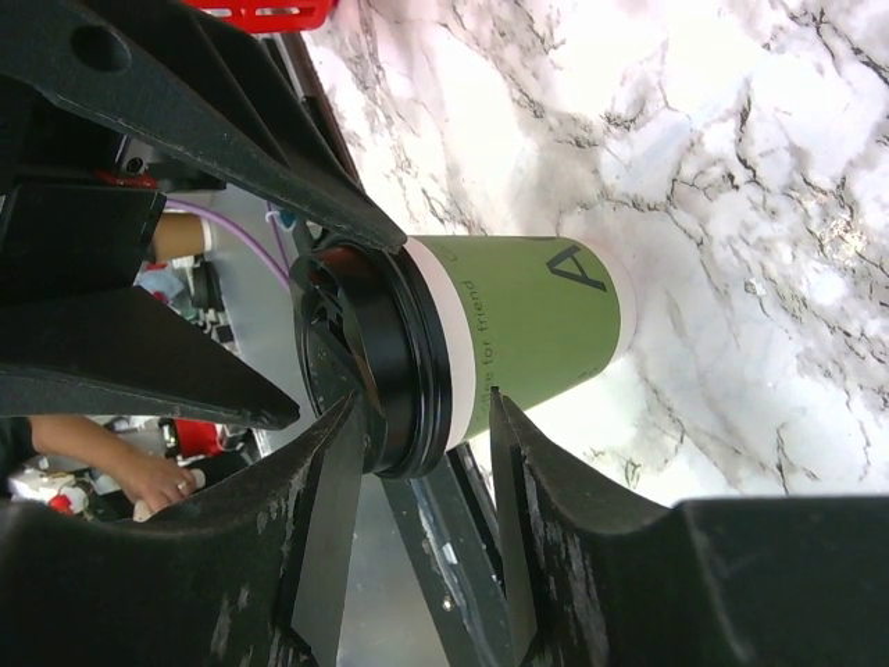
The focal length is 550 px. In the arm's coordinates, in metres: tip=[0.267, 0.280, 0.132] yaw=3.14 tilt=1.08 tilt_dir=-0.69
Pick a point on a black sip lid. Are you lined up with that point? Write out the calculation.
Black sip lid: at (368, 325)
Spot straight below the gripper: (682, 336)
Error right in the image ≈ -0.020 m
Error up in the image ≈ 0.020 m
Image right, in the arm's axes = (cos(yaw), sin(yaw)) = (cos(3.14), sin(3.14)) = (-1.000, 0.002)
Image up, in the arm's axes = (-sin(yaw), cos(yaw)) = (-0.002, -1.000)
Move = error right * image right + error up * image up = -0.020 * (-1.000, 0.002) + 0.020 * (-0.002, -1.000) = (0.020, -0.020) m
Target = tip + move = (0.267, 0.280) + (0.020, -0.020) = (0.287, 0.260) m
Length of the move = sqrt(0.020^2 + (-0.020)^2) = 0.028 m
Lined up (within 0.02 m)? 0.028 >= 0.02, so no
